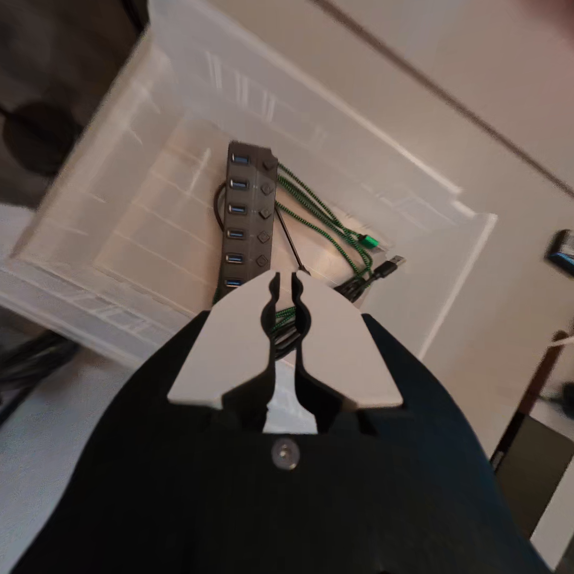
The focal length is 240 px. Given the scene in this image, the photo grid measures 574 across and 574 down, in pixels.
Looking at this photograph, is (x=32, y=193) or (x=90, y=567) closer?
(x=90, y=567)

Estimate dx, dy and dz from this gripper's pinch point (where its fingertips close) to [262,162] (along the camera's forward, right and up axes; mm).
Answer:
(76, -22, 108)

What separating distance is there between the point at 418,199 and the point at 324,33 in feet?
0.73

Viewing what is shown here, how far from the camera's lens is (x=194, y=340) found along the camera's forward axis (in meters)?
0.08

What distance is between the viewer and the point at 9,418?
23.0cm

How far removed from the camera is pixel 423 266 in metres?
0.21

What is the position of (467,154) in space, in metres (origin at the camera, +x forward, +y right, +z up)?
(0.287, 0.215, 0.157)

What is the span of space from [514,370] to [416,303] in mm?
227

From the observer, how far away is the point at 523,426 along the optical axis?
1.022 ft

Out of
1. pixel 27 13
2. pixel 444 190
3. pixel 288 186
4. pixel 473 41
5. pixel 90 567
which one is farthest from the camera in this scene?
pixel 27 13

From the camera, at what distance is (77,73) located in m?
0.87

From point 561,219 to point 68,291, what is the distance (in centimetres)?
53.4

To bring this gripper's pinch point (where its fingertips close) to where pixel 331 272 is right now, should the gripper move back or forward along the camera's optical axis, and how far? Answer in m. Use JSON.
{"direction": "forward", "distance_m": 0.121}

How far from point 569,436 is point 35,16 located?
1779 millimetres

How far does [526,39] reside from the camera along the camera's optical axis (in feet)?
1.00

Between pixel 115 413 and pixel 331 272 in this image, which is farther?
pixel 331 272

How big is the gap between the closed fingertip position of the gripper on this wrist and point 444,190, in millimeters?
136

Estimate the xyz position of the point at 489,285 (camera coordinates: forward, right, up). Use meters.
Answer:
(0.297, 0.250, 0.002)

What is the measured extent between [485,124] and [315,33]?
230 mm

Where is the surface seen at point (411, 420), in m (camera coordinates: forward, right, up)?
(0.061, 0.032, -0.034)

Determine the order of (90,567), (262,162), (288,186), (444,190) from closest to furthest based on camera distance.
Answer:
(90,567) → (444,190) → (262,162) → (288,186)

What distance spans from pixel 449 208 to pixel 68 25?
142.4 cm

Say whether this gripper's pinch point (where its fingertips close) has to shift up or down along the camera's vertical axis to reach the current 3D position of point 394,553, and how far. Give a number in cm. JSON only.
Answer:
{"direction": "down", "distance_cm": 5.0}

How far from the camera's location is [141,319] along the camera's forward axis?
19.3cm

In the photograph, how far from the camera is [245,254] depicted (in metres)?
0.22

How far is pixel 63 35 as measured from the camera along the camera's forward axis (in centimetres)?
85.7

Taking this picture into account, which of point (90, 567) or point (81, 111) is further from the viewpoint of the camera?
point (81, 111)
